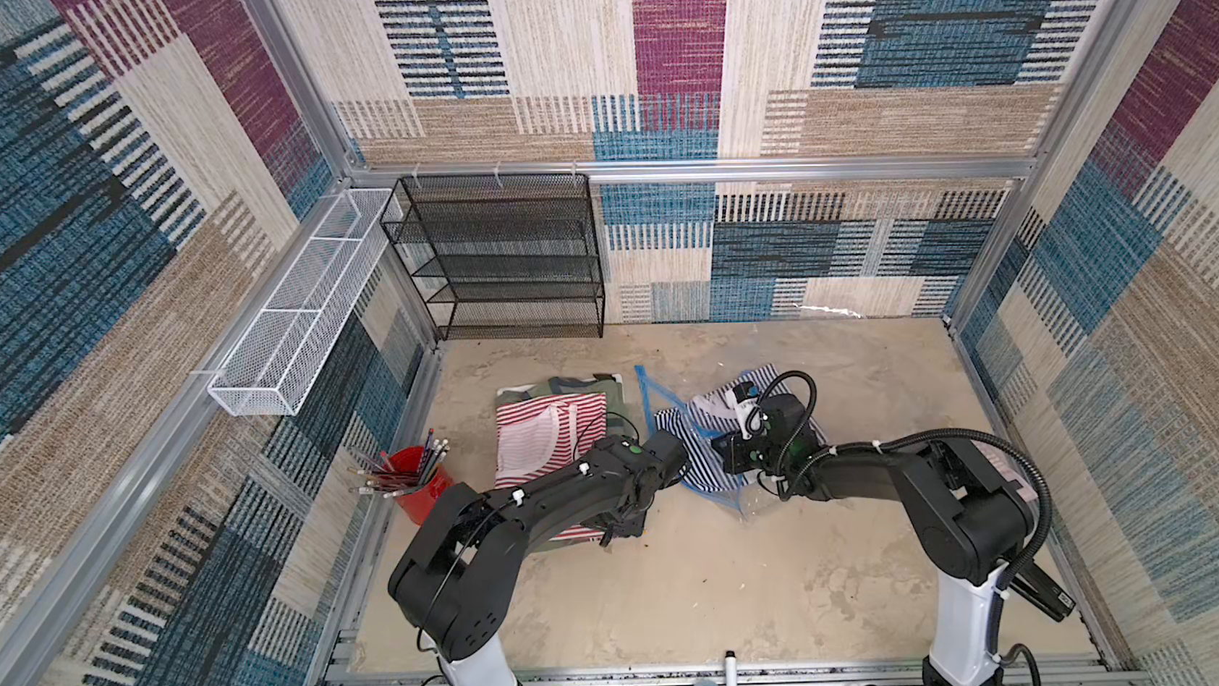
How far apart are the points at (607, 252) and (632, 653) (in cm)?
73.8
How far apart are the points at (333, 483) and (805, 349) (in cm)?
92.6
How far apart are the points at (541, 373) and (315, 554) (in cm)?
50.4
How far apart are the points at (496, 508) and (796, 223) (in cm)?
82.6
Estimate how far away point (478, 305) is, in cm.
120.9
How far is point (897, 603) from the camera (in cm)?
86.2
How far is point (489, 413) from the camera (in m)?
1.088
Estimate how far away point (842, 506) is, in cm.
95.8
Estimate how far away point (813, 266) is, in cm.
116.2
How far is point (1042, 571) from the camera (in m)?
0.834
